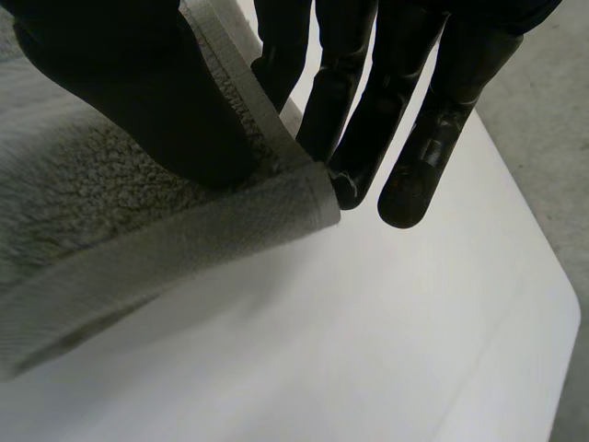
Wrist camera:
What distance is the point at x=300, y=421 from the camera at? Round it. Answer: 0.22 m.
Figure out the depth difference between the point at x=578, y=86 and the closer point at x=391, y=250
Round it. Answer: 0.19 m.
Find the distance between the point at x=572, y=287 and the camera. Round it. Answer: 0.60 m.
the depth at the point at x=472, y=278? Round it. Answer: 0.40 m.
Depth reading at the point at x=341, y=222? Round it. Answer: 0.30 m.
At what distance from the camera does the point at x=558, y=231 appear? Round it. Answer: 0.59 m.
